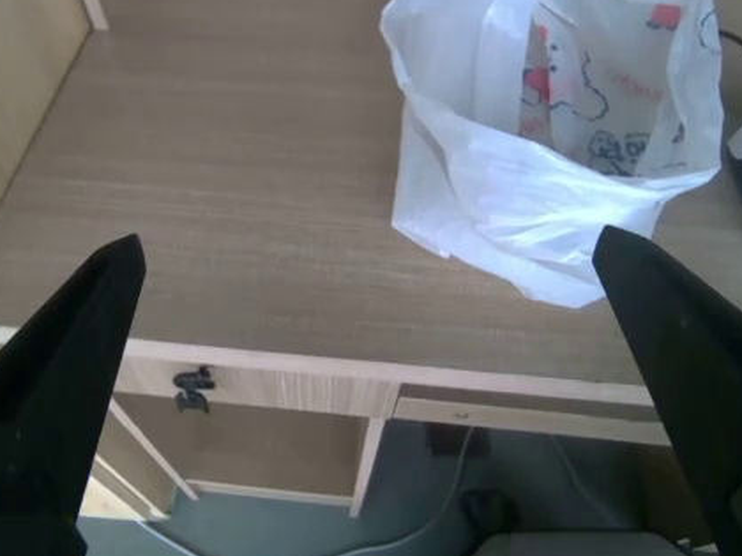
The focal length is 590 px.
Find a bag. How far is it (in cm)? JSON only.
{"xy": [553, 45], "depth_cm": 50.3}
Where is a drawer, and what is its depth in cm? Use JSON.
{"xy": [248, 387], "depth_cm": 45.0}
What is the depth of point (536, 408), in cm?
46.0
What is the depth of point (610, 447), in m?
1.03
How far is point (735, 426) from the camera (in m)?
0.08
